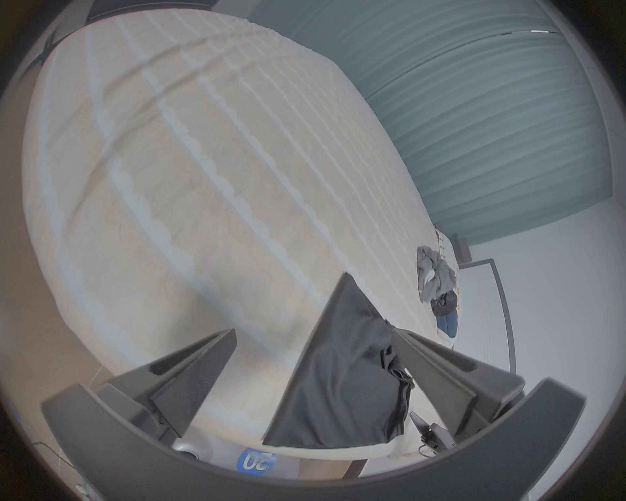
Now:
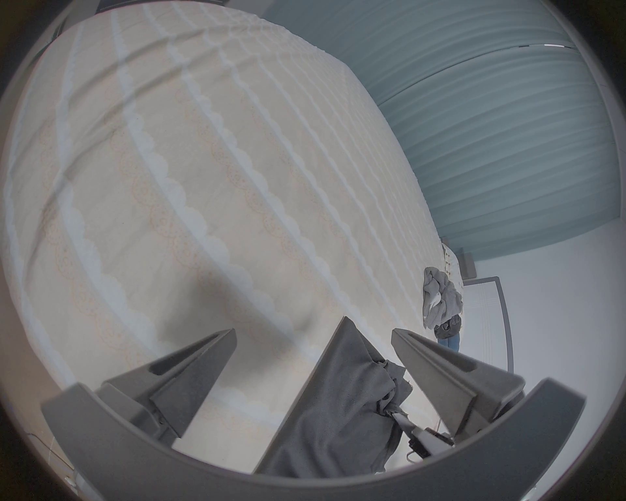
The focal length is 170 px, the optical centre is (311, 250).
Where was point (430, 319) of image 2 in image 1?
[425, 293]
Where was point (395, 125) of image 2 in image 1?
[384, 118]
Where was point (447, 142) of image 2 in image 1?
[435, 131]
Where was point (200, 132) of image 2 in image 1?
[221, 123]
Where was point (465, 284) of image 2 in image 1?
[460, 267]
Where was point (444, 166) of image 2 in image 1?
[433, 154]
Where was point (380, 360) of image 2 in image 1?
[380, 317]
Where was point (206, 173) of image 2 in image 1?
[229, 153]
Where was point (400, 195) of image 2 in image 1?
[389, 180]
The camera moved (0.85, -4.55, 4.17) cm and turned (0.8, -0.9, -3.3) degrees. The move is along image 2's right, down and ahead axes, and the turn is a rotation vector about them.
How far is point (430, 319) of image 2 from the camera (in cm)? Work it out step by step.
Match in image 1: (425, 293)
Lens distortion: too large to triangulate
Estimated depth ~ 44.0 cm
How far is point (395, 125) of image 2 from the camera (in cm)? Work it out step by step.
Match in image 1: (384, 118)
Lens distortion: too large to triangulate
Estimated depth ~ 108.3 cm
